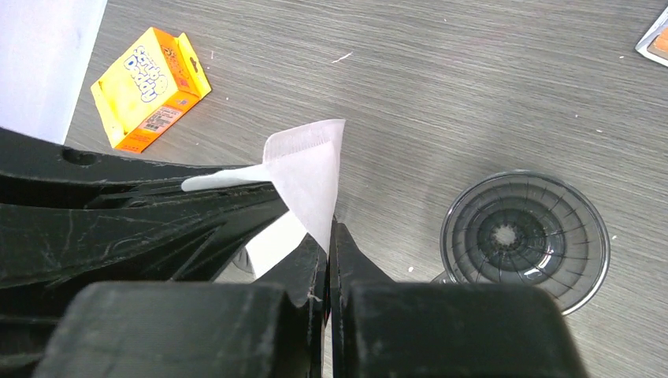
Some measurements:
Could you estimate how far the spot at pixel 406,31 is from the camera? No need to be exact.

The z-distance from the camera to the spot at pixel 406,31 is 0.36 metres.

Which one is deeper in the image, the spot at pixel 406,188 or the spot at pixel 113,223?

Of the spot at pixel 113,223 and the spot at pixel 406,188, the more remote from the camera is the spot at pixel 406,188.

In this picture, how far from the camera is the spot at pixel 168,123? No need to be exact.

The estimated depth of the spot at pixel 168,123 from the camera is 0.46 metres.

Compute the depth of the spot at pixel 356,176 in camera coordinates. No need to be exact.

In camera coordinates, the spot at pixel 356,176 has a depth of 0.37 metres.

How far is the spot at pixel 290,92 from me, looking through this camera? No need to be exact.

The camera is separated from the spot at pixel 290,92 by 0.40 metres.

